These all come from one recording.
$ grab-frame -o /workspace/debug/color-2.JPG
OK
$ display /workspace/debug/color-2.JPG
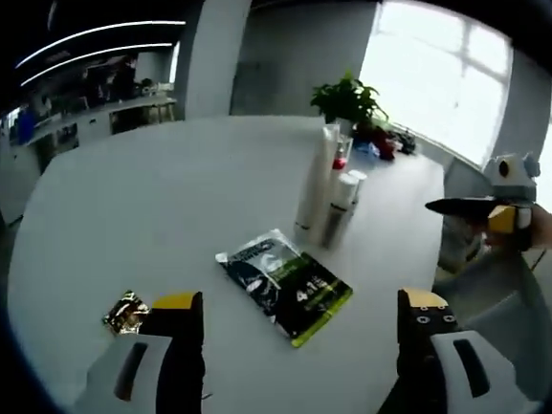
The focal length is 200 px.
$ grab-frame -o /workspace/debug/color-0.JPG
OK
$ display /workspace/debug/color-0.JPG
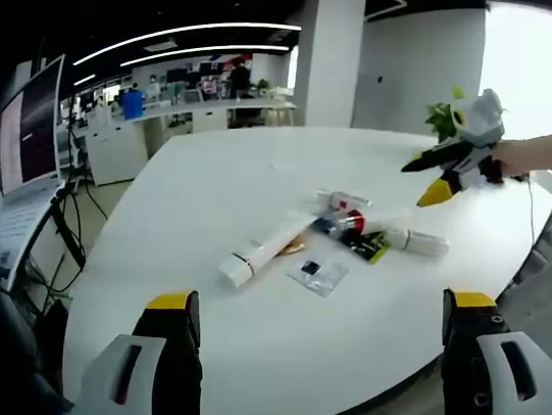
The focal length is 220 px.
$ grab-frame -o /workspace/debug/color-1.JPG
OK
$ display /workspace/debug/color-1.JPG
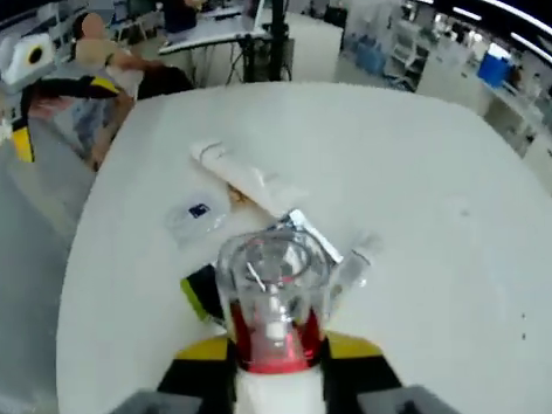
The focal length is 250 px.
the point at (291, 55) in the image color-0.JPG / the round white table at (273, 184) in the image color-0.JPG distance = 579cm
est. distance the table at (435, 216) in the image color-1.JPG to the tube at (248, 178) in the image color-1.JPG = 27cm
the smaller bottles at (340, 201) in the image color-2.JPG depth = 26cm
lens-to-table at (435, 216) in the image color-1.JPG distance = 30cm
